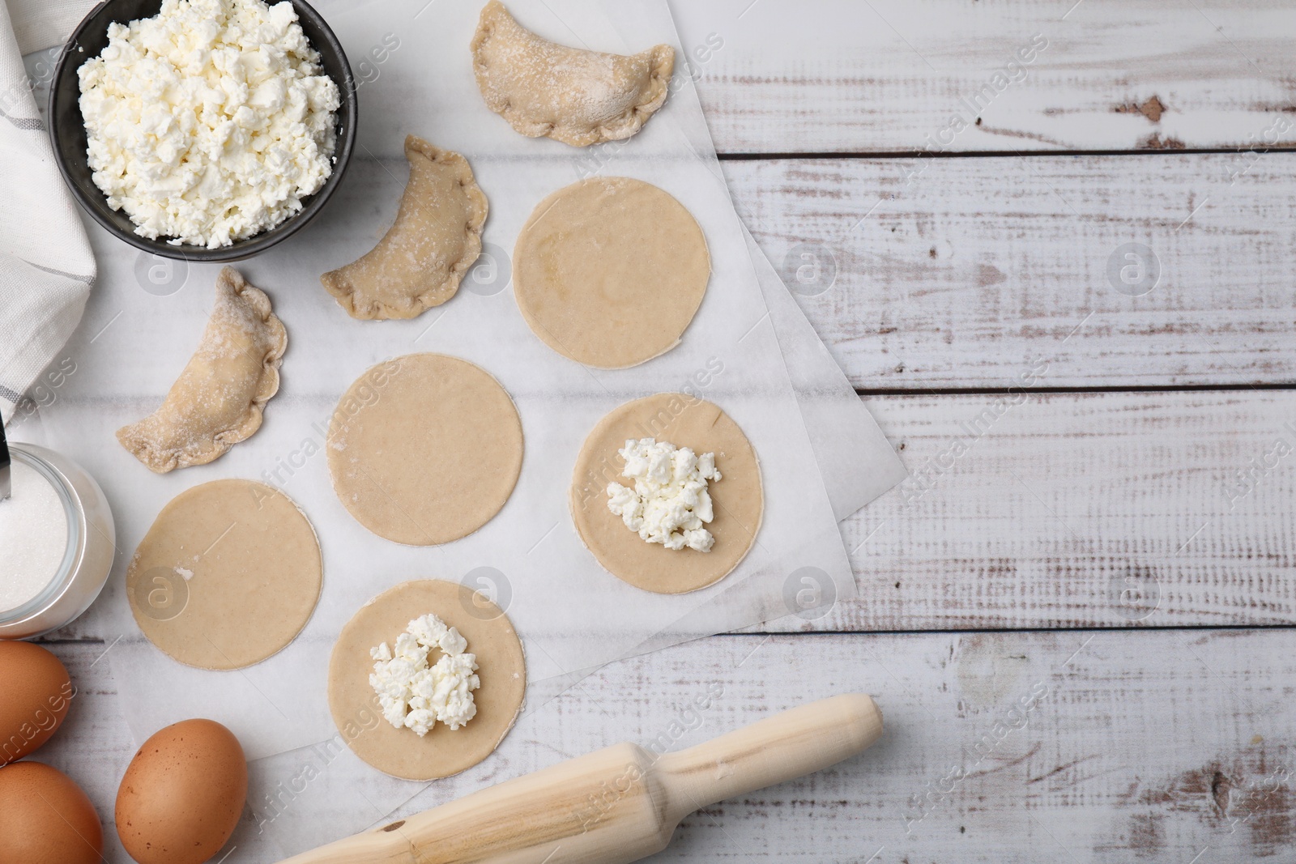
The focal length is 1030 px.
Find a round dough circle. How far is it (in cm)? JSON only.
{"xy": [440, 740], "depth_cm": 37.1}
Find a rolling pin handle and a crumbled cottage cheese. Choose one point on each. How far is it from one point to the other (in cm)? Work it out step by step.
Rolling pin handle: at (769, 751), depth: about 34.7 cm
Crumbled cottage cheese: at (423, 680), depth: about 36.6 cm
Difference in the image plane: about 12.2 cm
Depth difference = 36.6 - 34.7 = 1.9 cm
Distance = sqrt(difference in the image plane^2 + depth difference^2) = sqrt(12.2^2 + 1.9^2) = 12.3 cm
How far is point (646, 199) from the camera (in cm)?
38.6
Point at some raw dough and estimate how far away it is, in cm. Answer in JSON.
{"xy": [215, 384], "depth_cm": 37.0}
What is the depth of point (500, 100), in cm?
38.4
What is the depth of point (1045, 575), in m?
0.39
